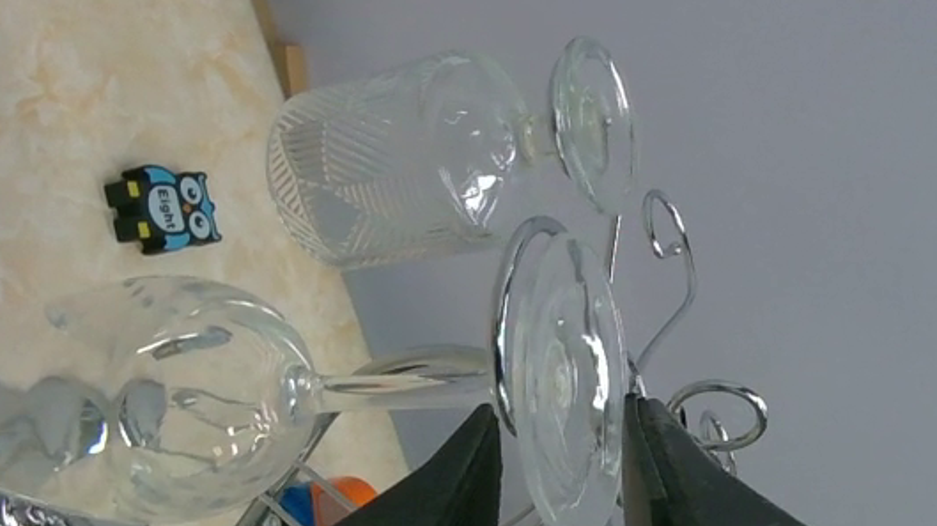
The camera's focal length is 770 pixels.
Prompt: Set the gripper width for the owl sticker at (158,201): how wide is it?
Response: about 6.1 cm

Prompt: Camera distance of the owl sticker at (158,201)?
Response: about 47.4 cm

